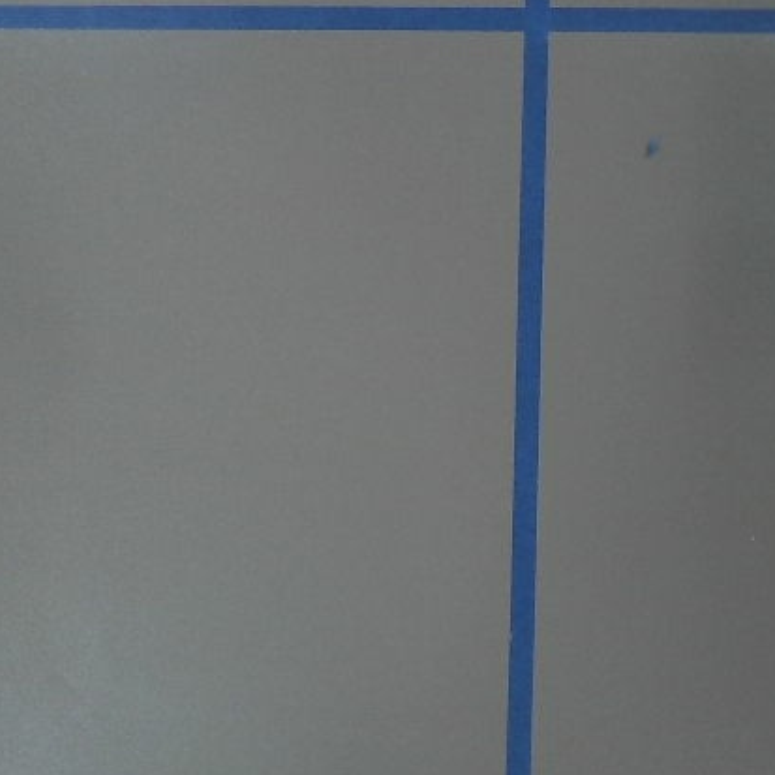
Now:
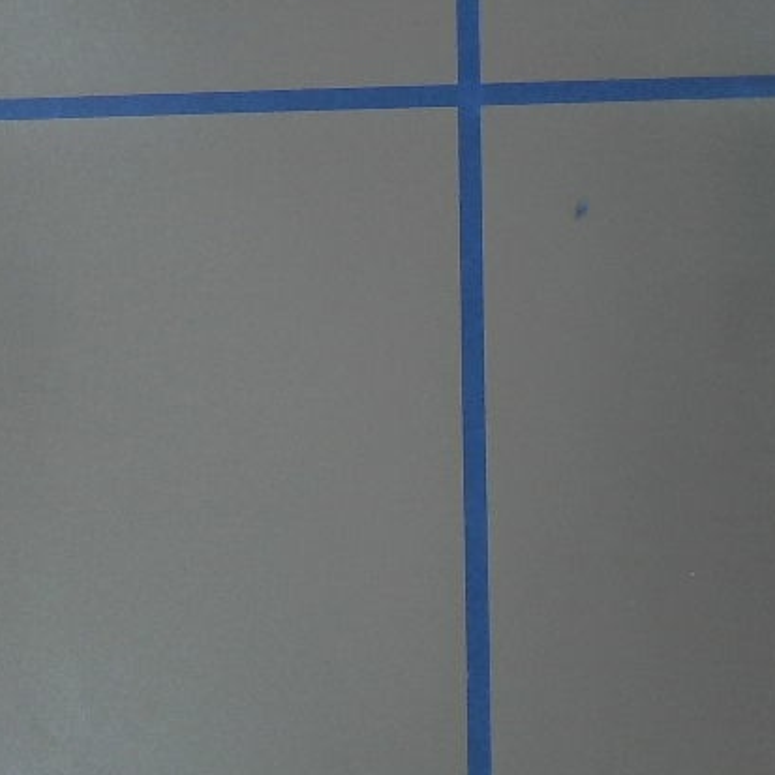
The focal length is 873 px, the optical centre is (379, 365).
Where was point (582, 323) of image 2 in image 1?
[647, 270]
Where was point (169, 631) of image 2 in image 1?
[197, 580]
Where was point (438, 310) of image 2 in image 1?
[494, 250]
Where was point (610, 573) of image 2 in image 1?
[665, 534]
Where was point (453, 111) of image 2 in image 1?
[518, 36]
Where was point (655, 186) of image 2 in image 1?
[732, 126]
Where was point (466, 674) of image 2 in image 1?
[509, 635]
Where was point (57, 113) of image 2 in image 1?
[90, 23]
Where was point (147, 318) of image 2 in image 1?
[182, 248]
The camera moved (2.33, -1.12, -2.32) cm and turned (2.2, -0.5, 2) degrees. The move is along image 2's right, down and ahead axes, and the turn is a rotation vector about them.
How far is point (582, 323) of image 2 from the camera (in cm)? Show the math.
In image 1: (647, 270)
Lens distortion: small
Corrected for the turn = (647, 270) rotated by (-2.2, 0.5, -2) degrees = (651, 294)
Disparity in x = 651 − 582 = 69 px
Pixels from centre = 651 − 379 = 272 px
Depth = (focal length × move right − pixels from centre × move ahead) / disparity = (873 × 2.33 − 272 × (-2.32)) / 69 = (2034.09 − (-631.04)) / 69 = 2665.13 / 69 = 38.6 cm
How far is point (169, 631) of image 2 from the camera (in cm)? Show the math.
In image 1: (197, 580)
Lens distortion: small
Corrected for the turn = (197, 580) rotated by (-2.2, 0.5, -2) degrees = (211, 622)
Disparity in x = 211 − 169 = 42 px
Pixels from centre = 211 − 379 = -168 px
Depth = (focal length × move right − pixels from centre × move ahead) / disparity = (873 × 2.33 − (-168) × (-2.32)) / 42 = (2034.09 − 389.76) / 42 = 1644.33 / 42 = 39.2 cm
